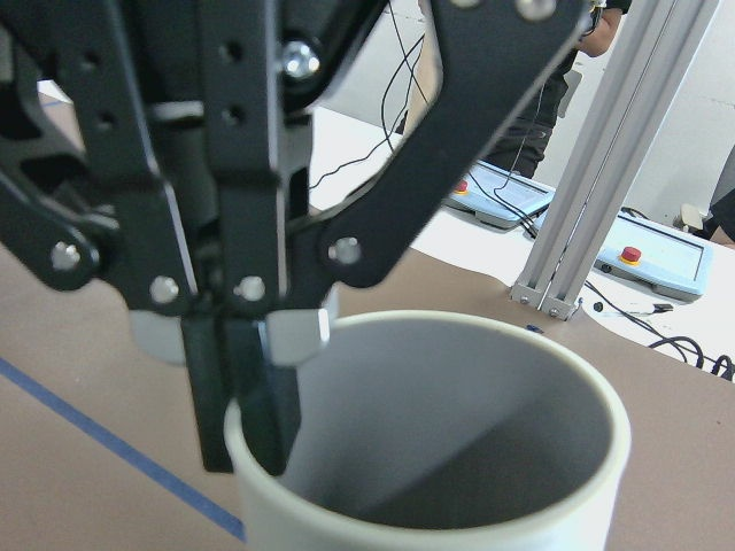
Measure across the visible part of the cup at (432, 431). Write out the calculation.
Physical size ≈ 8.7 cm
Edges: (225, 431), (629, 431)
Size in the image = 629 - 225 = 404 px
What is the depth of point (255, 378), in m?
0.114
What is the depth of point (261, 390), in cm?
11.5
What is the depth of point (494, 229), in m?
0.982
